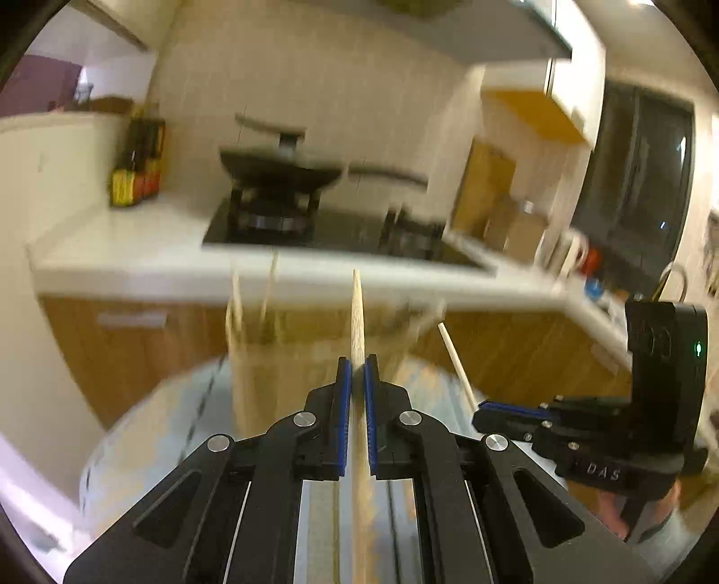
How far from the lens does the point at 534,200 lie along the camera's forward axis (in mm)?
1224

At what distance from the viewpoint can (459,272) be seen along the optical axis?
24.62 inches

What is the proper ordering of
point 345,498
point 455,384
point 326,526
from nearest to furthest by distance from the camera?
point 326,526
point 345,498
point 455,384

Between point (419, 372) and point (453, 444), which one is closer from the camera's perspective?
point (453, 444)

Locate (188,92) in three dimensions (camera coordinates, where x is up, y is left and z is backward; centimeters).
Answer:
(66.0, 55.0, -57.2)

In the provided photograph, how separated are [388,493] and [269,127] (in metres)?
0.727

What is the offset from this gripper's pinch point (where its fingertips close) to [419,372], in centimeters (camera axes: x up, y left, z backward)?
(-9.3, -10.3, -32.0)

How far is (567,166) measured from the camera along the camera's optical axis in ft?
3.365

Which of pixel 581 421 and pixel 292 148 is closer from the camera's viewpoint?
pixel 581 421

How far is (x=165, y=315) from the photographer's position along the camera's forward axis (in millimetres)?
360

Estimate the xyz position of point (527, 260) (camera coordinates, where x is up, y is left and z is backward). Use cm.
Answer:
(15.3, -69.6, -98.5)

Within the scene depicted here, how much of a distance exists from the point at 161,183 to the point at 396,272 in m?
0.825

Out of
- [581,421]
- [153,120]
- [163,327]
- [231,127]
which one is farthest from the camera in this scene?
[231,127]

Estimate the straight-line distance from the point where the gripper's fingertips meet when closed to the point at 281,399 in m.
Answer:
0.141

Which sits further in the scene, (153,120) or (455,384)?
(153,120)

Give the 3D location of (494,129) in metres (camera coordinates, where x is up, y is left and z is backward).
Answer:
(0.796, -0.636, -1.011)

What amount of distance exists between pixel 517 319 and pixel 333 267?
1.997 ft

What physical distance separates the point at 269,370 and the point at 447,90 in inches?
47.24

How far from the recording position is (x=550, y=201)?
113.9 centimetres

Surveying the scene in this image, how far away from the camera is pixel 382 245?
2.101 ft

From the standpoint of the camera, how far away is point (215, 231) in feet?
1.534

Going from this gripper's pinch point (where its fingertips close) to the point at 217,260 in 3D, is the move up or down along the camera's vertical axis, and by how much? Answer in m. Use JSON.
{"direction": "up", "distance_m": 0.092}

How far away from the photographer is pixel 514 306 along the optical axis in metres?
0.675

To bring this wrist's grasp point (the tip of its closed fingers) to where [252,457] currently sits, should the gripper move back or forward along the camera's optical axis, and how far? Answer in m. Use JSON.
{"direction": "back", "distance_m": 0.067}

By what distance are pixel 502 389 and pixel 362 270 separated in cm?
88.9

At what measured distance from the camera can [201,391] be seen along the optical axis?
297 millimetres

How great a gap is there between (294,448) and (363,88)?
1058 millimetres
